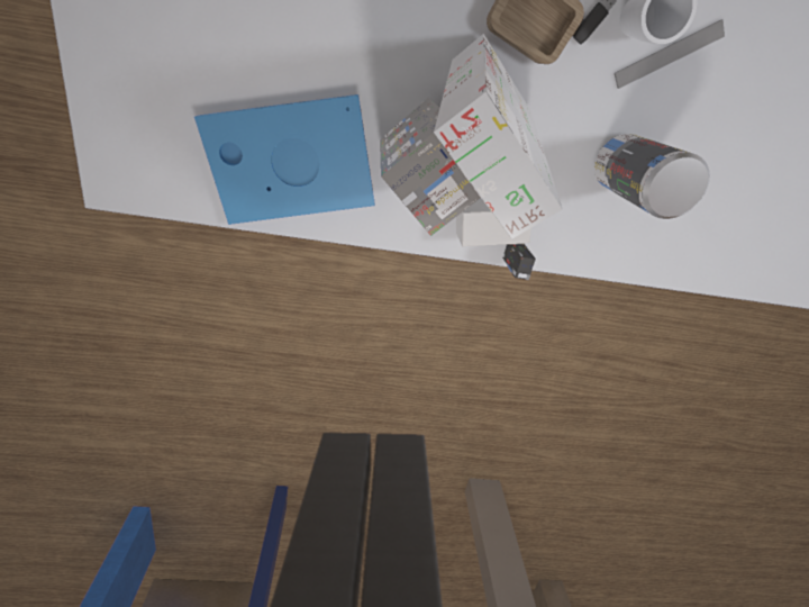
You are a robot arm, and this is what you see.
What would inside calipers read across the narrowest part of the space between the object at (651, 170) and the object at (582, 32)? About 11 cm.
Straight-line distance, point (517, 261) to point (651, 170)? About 17 cm.
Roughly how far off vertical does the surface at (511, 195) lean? About 77°.
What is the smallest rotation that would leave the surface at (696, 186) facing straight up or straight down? About 0°.
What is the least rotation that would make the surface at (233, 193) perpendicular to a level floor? About 90°.
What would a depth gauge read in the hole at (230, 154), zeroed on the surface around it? About 1 cm.
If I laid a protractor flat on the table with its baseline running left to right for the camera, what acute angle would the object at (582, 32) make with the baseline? About 52°.
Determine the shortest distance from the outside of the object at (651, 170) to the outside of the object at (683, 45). About 5 cm.
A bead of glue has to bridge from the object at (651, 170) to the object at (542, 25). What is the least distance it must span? About 12 cm.
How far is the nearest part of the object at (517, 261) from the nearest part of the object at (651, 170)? About 11 cm.
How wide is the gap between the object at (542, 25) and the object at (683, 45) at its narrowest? About 7 cm.
